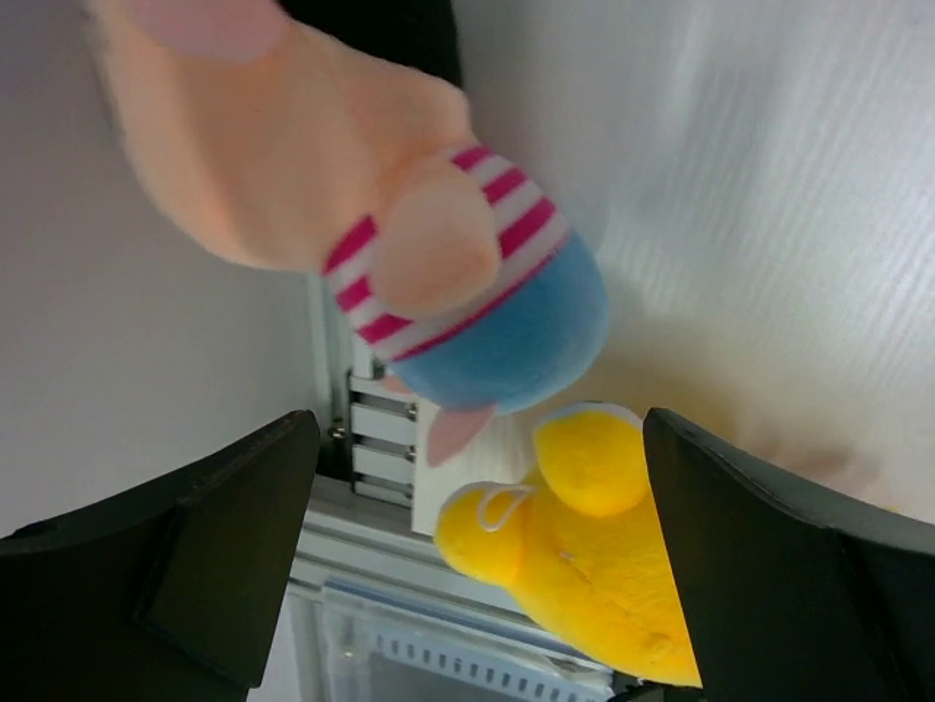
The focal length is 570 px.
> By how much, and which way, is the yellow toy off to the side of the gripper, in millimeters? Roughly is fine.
31 mm to the right or so.
